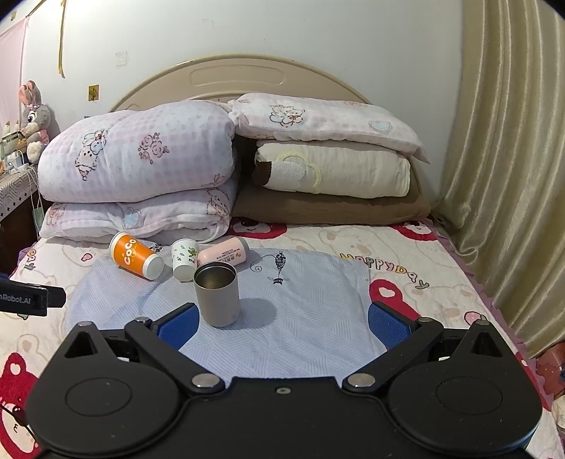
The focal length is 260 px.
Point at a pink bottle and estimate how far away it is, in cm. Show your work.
Location: (232, 250)
Edges: (199, 265), (248, 245)
Size in the image = √((248 - 199)² + (265 - 245)²) = 53 px
True size ≈ 12.1 cm
Depth = focal length × true size / size in the image = 260 × 12.1 / 53 = 59.4 cm
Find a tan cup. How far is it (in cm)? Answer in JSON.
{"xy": [222, 293], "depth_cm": 41.5}
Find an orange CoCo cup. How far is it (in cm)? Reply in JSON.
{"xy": [128, 252], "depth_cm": 53.0}
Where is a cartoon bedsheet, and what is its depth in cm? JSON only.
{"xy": [416, 278], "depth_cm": 64.6}
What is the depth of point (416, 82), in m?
0.982
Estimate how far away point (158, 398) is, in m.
0.047
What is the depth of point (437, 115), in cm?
106.9
